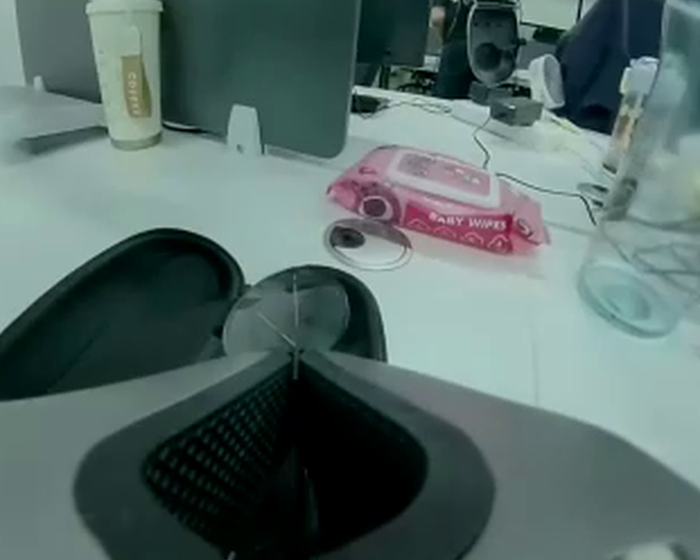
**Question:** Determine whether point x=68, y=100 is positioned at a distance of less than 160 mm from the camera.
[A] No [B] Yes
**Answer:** A

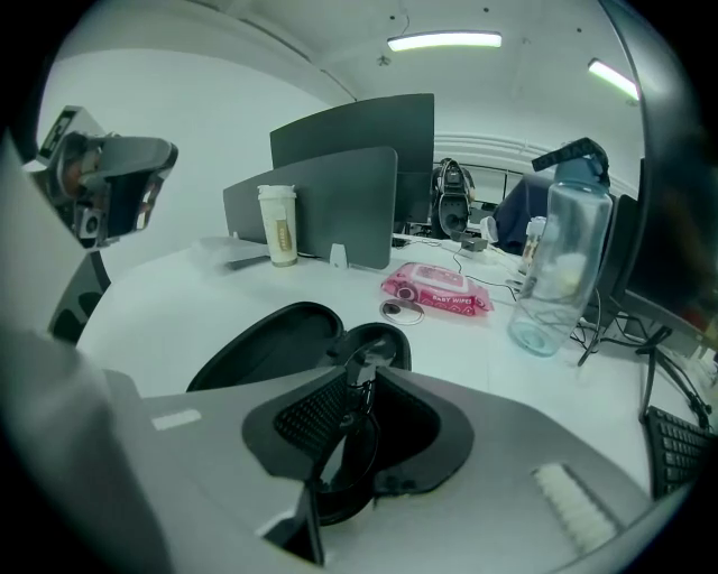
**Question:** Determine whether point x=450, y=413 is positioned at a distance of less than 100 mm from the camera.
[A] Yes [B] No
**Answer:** A

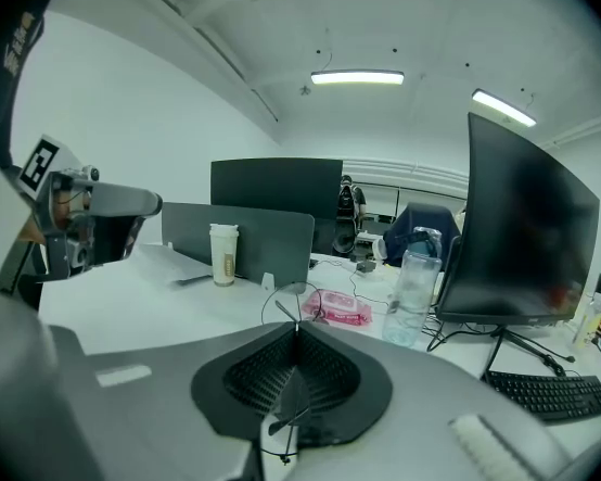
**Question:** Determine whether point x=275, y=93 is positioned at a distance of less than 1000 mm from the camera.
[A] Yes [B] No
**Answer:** B

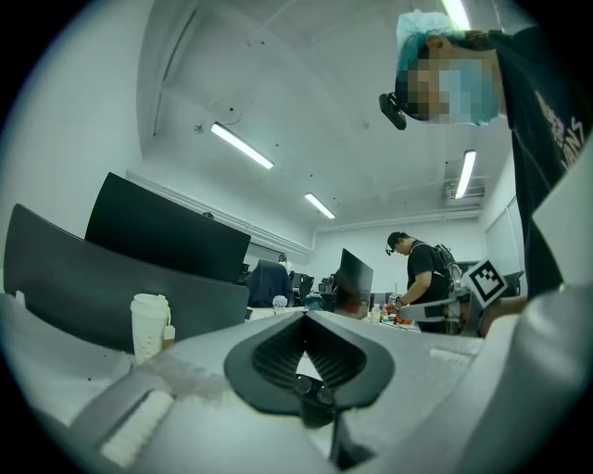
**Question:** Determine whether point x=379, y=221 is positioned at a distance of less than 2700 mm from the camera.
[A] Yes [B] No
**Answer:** B

